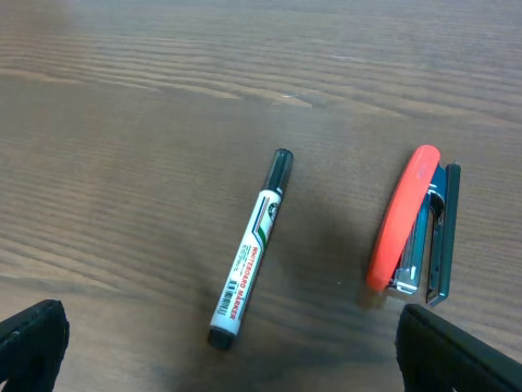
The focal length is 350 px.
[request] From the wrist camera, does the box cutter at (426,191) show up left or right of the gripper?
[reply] Right, I think.
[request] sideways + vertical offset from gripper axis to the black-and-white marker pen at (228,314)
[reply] You'd move 0.1 centimeters to the right and 6.9 centimeters down.
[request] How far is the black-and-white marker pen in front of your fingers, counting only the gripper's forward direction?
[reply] 7.2 centimeters.
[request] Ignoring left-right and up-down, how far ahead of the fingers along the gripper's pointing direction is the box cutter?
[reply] Something like 12.3 centimeters.
